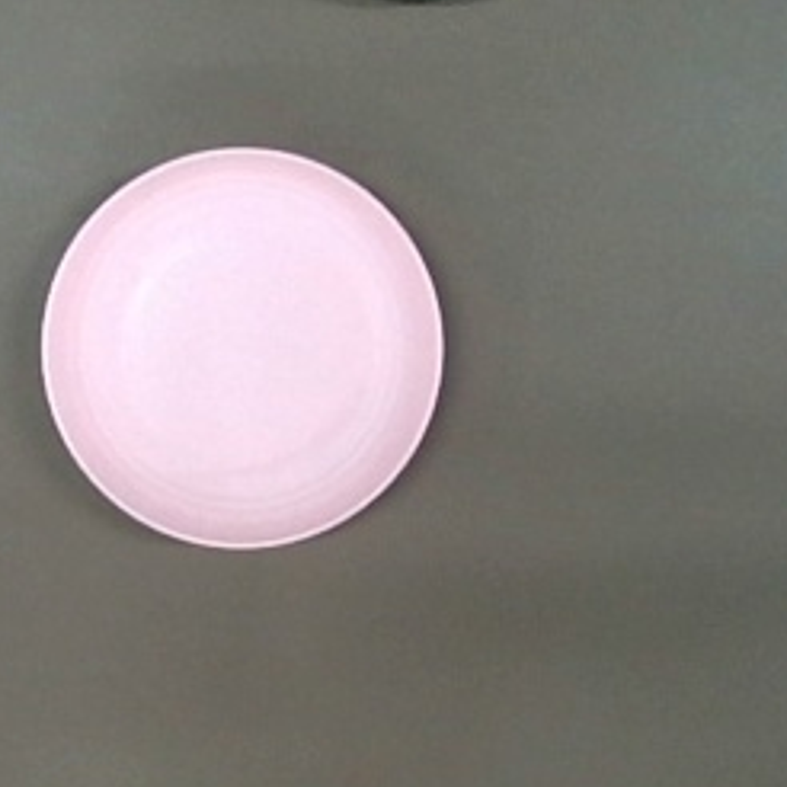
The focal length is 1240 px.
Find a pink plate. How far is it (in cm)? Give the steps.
Pixel: (241, 347)
Endpoints: (43, 348), (443, 348)
Apparent span = 443 - 43 = 400 px
Physical span ~ 20.1 cm
Distance from the camera = focal length * physical span / apparent span = 1240 * 20.1 / 400 = 62.3 cm
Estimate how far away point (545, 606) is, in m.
0.653
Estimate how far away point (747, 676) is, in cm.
65.4
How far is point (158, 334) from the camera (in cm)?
63.6
